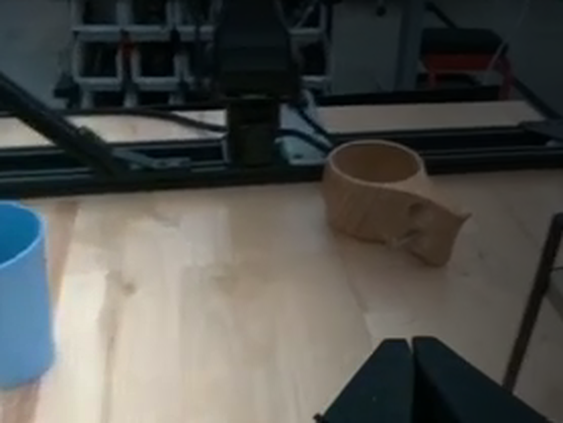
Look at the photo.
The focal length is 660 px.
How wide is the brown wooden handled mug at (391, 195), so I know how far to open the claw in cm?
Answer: 13.1
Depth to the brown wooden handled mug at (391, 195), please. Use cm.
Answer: 55.7
